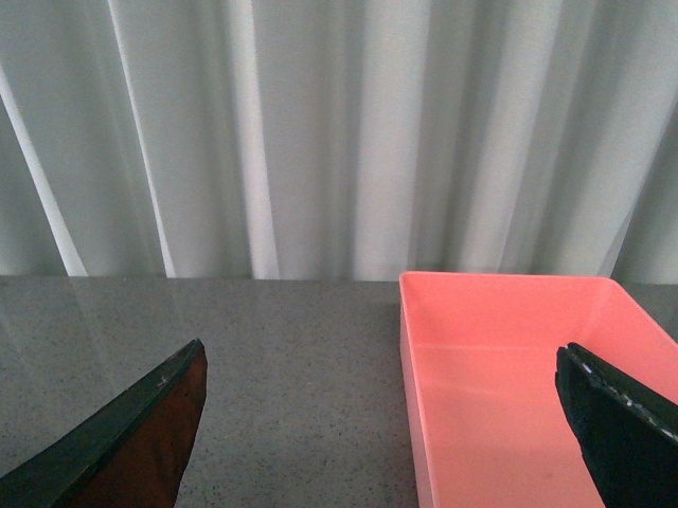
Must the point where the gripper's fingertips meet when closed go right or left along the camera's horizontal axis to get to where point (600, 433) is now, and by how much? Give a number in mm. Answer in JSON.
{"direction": "right", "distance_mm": 45}

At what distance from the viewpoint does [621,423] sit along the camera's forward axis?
0.078 m

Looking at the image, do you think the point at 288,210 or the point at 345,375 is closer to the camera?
the point at 345,375

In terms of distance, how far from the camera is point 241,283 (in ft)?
2.207

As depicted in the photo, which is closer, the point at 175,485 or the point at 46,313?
the point at 175,485

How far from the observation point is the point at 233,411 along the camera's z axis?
1.470 ft

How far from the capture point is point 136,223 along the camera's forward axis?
26.83 inches

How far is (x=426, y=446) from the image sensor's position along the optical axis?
0.940 feet

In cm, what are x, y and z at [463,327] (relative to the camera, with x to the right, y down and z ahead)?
(15.4, 8.5, 52.3)

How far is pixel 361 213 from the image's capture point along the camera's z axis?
0.631 m

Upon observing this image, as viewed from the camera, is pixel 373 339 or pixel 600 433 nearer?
pixel 600 433

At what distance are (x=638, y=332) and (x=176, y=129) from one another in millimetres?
603

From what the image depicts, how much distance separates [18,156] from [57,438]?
41.2cm

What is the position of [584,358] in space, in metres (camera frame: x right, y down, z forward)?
(0.053, 0.021, 0.090)

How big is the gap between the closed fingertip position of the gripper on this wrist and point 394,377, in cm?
41.2

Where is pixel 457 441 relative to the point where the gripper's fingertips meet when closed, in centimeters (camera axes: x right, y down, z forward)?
(10.8, 15.7, 31.2)

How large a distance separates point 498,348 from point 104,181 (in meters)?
0.606

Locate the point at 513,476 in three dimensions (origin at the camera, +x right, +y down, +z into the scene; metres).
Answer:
(0.157, 0.198, 0.379)

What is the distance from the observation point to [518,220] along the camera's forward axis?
61.6 cm

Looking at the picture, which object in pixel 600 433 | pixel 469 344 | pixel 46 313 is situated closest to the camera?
pixel 600 433

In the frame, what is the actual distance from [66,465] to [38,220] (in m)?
0.736

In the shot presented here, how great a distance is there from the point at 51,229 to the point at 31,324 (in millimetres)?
155

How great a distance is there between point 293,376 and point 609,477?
0.435m

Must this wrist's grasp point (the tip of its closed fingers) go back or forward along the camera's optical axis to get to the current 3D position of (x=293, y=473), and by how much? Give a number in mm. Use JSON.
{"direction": "forward", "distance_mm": 285}

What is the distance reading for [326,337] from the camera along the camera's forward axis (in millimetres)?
556

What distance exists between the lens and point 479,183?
59.3cm

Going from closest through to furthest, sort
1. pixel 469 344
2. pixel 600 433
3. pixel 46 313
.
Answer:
pixel 600 433 < pixel 469 344 < pixel 46 313
